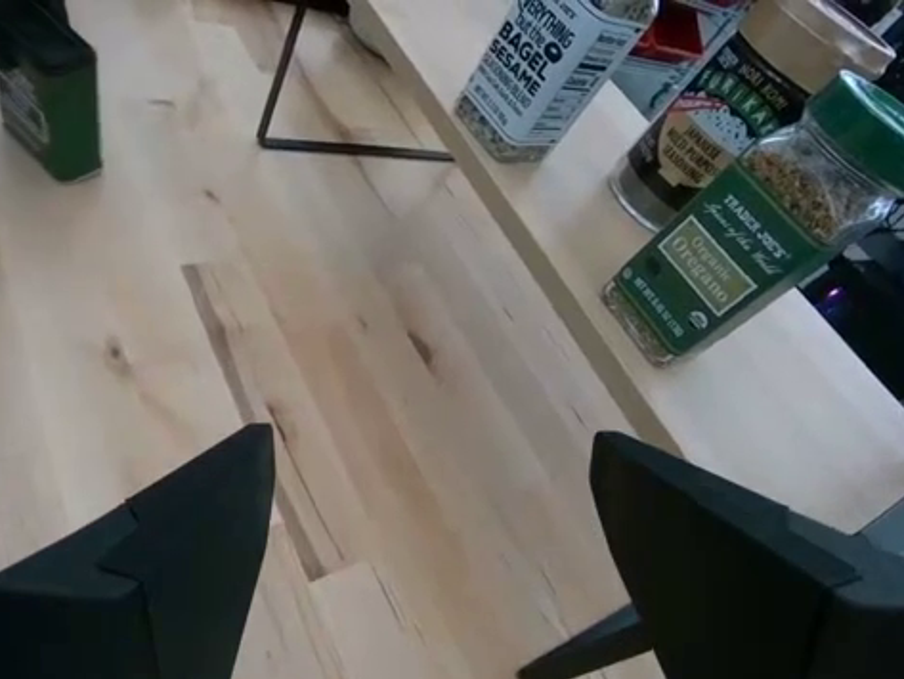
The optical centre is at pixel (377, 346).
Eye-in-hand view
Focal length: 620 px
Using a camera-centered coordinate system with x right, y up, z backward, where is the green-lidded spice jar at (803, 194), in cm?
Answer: [13.6, 4.9, -19.6]
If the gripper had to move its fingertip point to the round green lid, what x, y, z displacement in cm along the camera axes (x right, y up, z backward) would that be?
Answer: [13.7, 7.9, -7.0]
